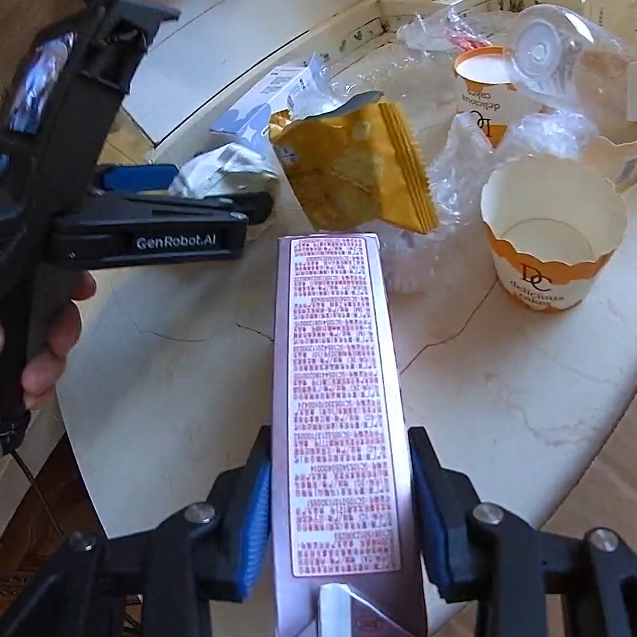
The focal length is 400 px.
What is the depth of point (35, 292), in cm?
11.9
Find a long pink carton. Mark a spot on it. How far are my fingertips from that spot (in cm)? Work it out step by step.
Where the fingertips would meet: at (345, 442), depth ~ 12.9 cm
Long pink carton: at (341, 380), depth ~ 11.0 cm
Ahead = object depth - fingertip depth = 11.0 - 12.9 = -1.9 cm
Right of the fingertips ~ -0.1 cm
Down from the fingertips ~ -2.3 cm
Straight-line distance = sqrt(ahead**2 + right**2 + down**2) = sqrt((-1.9)**2 + (-0.1)**2 + (-2.3)**2) = 3.0 cm
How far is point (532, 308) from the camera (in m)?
0.161
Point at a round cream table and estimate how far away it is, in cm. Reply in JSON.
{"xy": [184, 380], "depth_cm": 21.1}
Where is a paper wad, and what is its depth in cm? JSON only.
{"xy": [223, 171], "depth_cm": 22.0}
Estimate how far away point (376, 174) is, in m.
0.141
